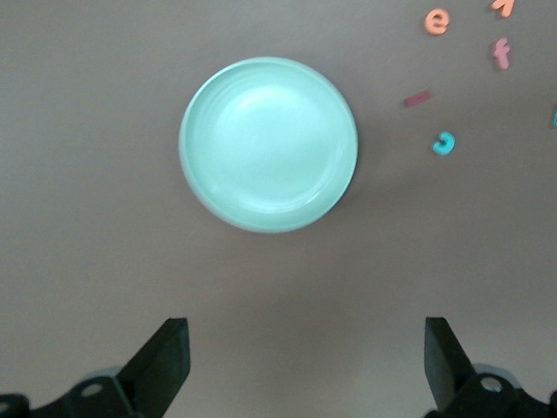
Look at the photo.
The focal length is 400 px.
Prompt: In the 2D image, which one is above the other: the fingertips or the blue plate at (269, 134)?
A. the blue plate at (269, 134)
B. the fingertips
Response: A. the blue plate at (269, 134)

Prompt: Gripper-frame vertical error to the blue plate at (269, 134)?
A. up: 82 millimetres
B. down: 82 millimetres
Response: A. up: 82 millimetres

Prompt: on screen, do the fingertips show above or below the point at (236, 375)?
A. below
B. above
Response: B. above

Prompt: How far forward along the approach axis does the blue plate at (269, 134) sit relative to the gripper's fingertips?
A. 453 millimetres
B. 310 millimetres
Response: B. 310 millimetres

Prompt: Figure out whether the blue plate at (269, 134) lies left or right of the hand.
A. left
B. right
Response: A. left

